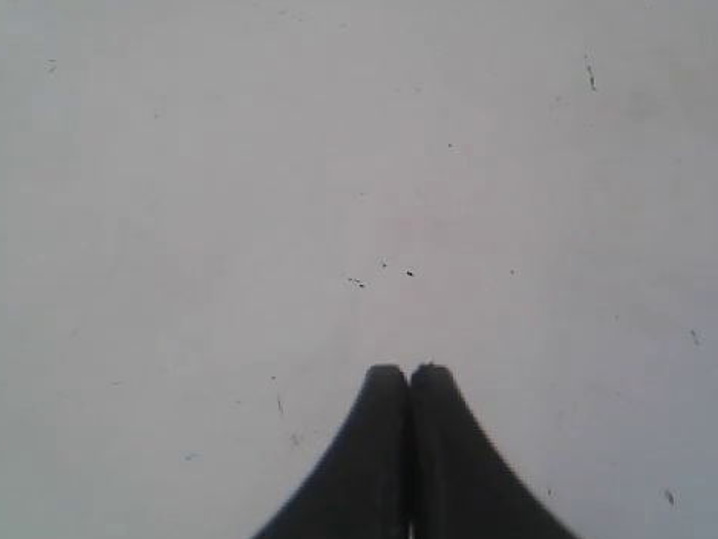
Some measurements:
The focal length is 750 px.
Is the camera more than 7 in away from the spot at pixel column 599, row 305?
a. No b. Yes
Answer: b
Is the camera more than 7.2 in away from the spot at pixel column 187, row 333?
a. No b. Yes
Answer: b
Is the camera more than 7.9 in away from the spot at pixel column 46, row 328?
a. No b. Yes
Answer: b
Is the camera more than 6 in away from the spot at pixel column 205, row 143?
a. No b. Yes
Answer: b
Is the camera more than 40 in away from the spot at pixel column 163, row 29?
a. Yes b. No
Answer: b
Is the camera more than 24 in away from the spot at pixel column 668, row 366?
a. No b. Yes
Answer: a
